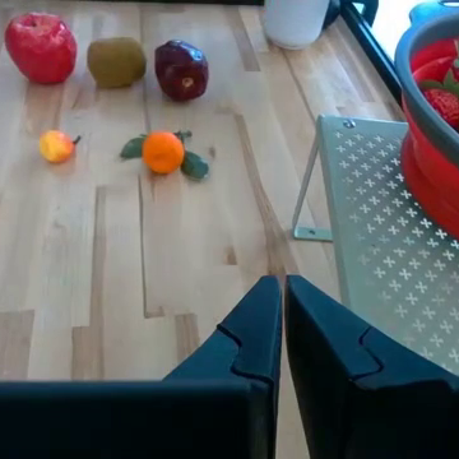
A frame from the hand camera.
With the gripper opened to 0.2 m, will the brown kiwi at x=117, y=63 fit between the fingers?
yes
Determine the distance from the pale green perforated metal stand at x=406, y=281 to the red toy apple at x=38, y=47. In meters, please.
roughly 0.475 m
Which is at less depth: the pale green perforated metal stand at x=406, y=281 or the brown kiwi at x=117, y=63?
It's the pale green perforated metal stand.
